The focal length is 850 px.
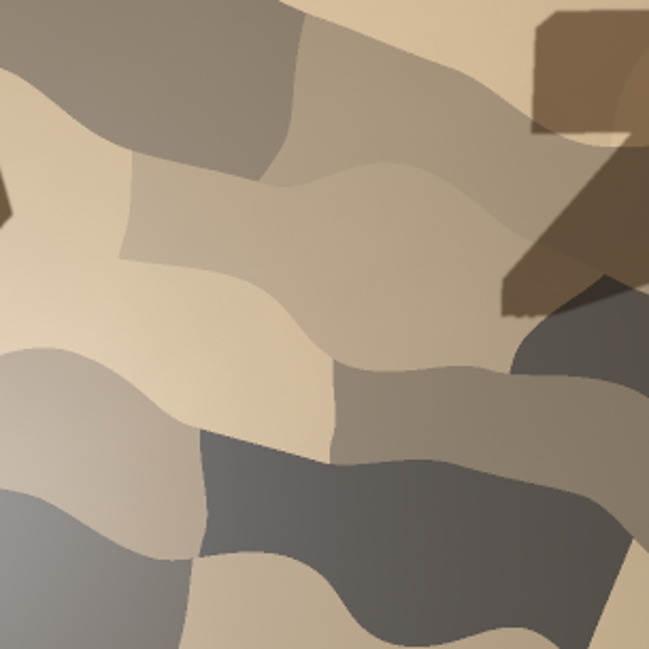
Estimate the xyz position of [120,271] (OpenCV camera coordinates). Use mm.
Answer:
(-53, -14, 216)

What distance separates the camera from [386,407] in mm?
228

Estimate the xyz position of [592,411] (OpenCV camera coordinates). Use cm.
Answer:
(7.2, 2.4, 23.6)

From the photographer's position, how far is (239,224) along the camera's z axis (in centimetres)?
21.9

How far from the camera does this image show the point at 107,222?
214 millimetres

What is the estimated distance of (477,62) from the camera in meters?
0.223

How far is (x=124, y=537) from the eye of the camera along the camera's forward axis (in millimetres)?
222

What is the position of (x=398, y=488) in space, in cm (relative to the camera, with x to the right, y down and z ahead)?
(2.0, 4.5, 23.1)

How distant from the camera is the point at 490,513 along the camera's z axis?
0.235m

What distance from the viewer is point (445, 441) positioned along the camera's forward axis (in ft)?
0.759

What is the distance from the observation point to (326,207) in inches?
8.72

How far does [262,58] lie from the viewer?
0.216 metres
